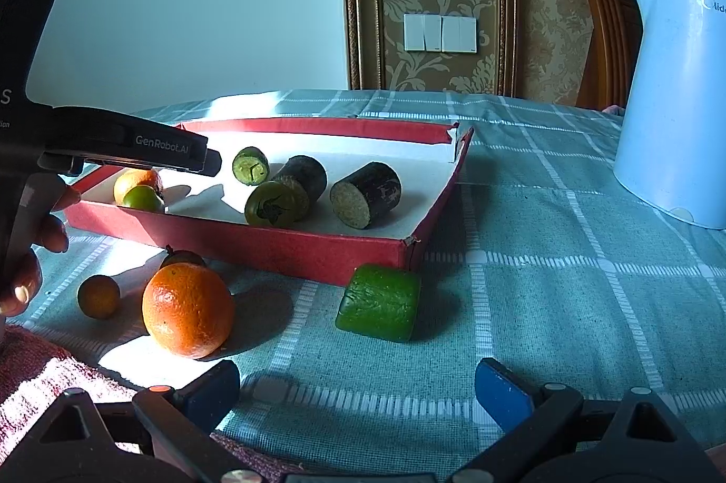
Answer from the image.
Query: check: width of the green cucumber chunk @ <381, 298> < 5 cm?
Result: yes
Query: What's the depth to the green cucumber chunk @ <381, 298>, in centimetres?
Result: ~16.4 cm
